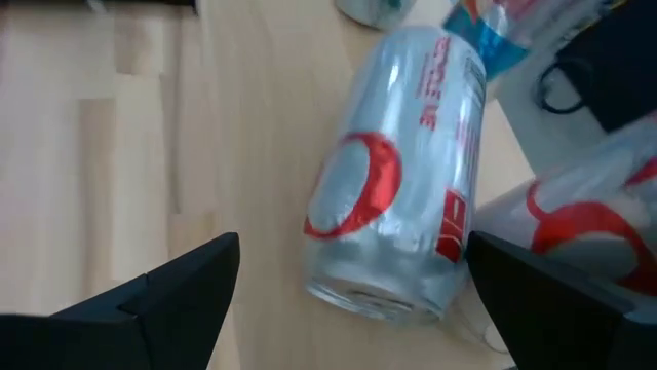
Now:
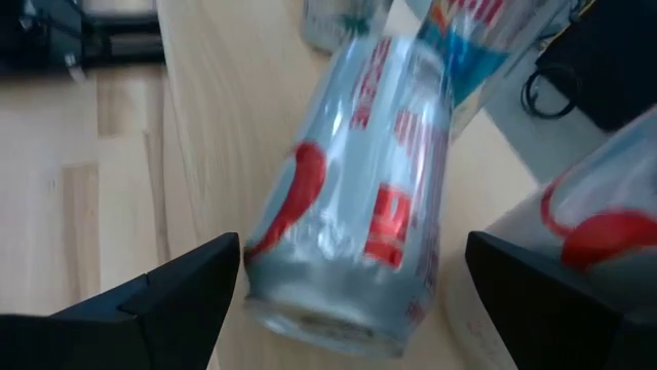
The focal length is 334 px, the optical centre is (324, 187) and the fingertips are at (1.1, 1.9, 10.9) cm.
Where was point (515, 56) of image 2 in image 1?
[537, 51]
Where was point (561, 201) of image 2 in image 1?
[545, 194]
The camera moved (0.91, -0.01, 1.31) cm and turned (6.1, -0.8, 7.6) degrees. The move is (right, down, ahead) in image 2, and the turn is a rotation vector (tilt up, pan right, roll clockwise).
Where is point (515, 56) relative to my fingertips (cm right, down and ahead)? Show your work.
Same point in image 1: (537, 51)
Lens distortion: small
Without the rotation = (537, 51) rotated by (-6.1, 0.8, -7.6) degrees = (518, 64)
Shift in y = 64 - 56 = 8 px, too small to triangulate
Depth by eye ≈ 15.8 cm
Right of the camera ≈ 9.2 cm
Down from the camera ≈ -6.3 cm
Offset = (right, down, depth) - fingertips = (9.2, -6.3, 15.8) - (1.1, 1.9, 10.9) = (8.1, -8.2, 4.9) cm
Is that point where the fingertips would close? no
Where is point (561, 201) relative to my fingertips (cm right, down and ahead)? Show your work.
Same point in image 1: (545, 194)
Lens distortion: small
Without the rotation = (545, 194) rotated by (-6.1, 0.8, -7.6) degrees = (554, 200)
Shift in x = 554 - 561 = -7 px, too small to triangulate
Depth by eye ≈ 9.2 cm
Right of the camera = (x - centre x) · depth / focal length = (561 - 324) · 9.2 / 334 = 6.5 cm
Down from the camera = (y - centre y) · depth / focal length = (201 - 187) · 9.2 / 334 = 0.4 cm
Offset = (right, down, depth) - fingertips = (6.5, 0.4, 9.2) - (1.1, 1.9, 10.9) = (5.4, -1.5, -1.7) cm
Is that point where the fingertips would close? no
